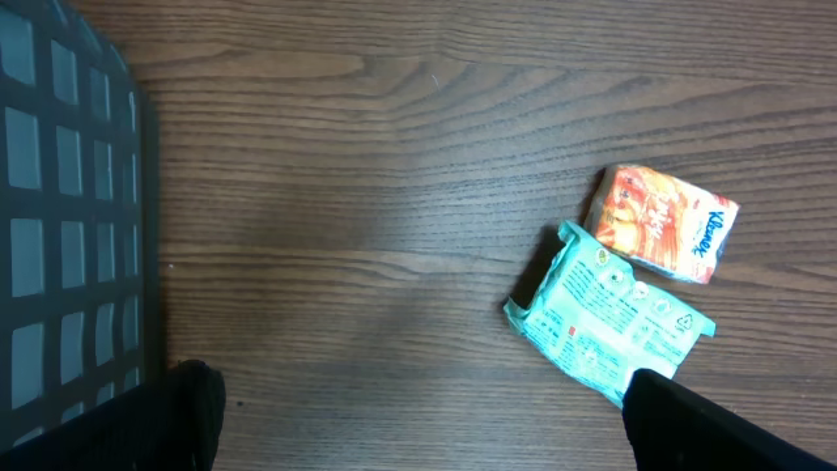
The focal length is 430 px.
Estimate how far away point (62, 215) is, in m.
0.158
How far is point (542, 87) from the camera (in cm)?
27.1
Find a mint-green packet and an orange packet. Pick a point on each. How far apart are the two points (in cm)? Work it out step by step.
Mint-green packet: at (606, 325), depth ≈ 25.0 cm
Orange packet: at (658, 217), depth ≈ 24.9 cm
Difference across the image ≈ 7.0 cm
Depth difference = 25.0 − 24.9 = 0.1 cm
Total distance = √(difference across the image² + depth difference²) = √(7.0² + 0.1²) = 7.0 cm
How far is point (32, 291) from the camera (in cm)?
14.3
